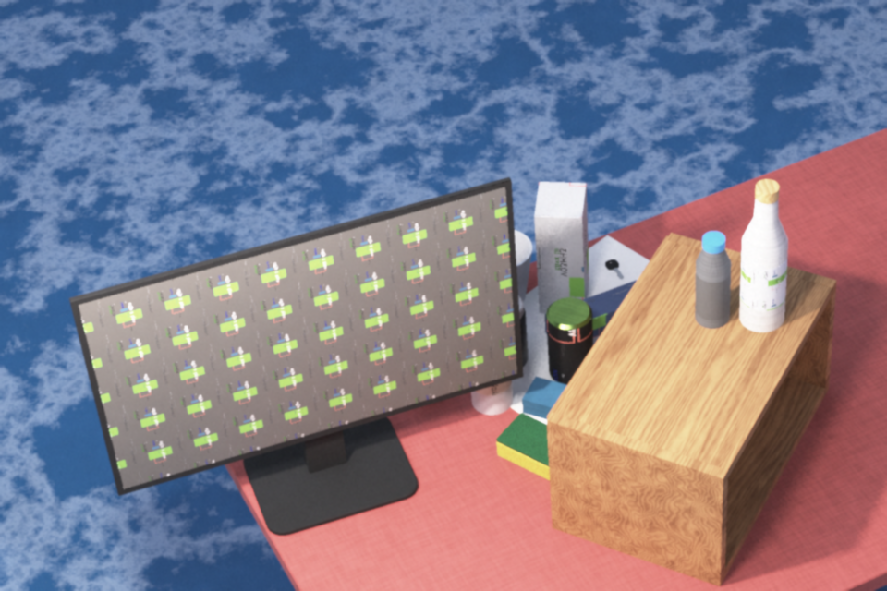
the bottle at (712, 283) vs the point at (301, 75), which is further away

the point at (301, 75)

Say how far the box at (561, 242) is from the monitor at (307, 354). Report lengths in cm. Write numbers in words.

forty-eight centimetres

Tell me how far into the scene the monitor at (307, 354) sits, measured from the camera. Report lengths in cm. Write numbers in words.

two hundred ninety-five centimetres

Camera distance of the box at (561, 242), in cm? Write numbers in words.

three hundred twenty-three centimetres

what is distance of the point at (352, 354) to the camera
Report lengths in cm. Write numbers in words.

two hundred ninety-eight centimetres

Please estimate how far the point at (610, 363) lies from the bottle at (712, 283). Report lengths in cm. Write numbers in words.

seventeen centimetres

